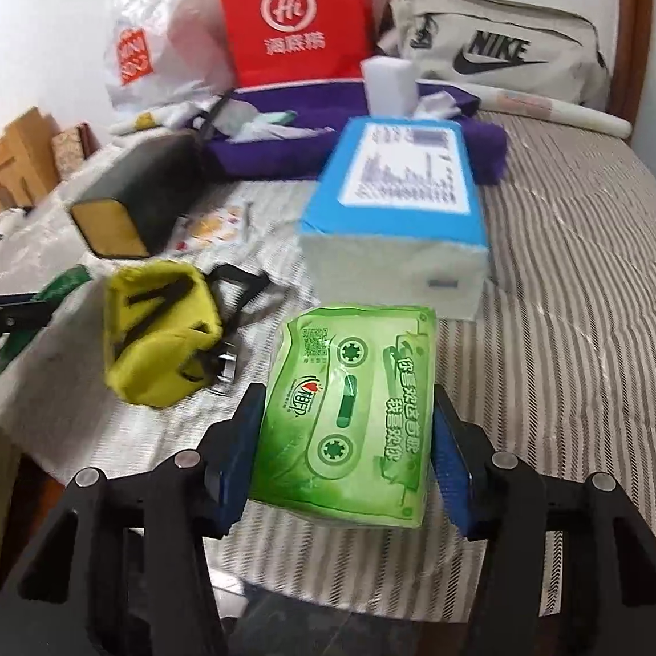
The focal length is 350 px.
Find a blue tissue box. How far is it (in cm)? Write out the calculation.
Pixel: (391, 222)
Edge pixels: (306, 208), (483, 222)
Span in the image = √((483 - 306)² + (222 - 208)²) = 178 px
Actual span ≈ 8.6 cm
Depth = focal length × actual span / span in the image = 350 × 8.6 / 178 = 16.9 cm
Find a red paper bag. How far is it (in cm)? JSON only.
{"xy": [299, 13], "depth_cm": 40.0}
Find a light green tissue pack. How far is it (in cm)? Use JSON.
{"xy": [343, 448], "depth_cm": 9.4}
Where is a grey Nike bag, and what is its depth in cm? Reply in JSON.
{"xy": [457, 36], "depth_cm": 37.4}
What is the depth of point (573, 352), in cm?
16.7
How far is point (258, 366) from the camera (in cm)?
18.3
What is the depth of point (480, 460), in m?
0.07
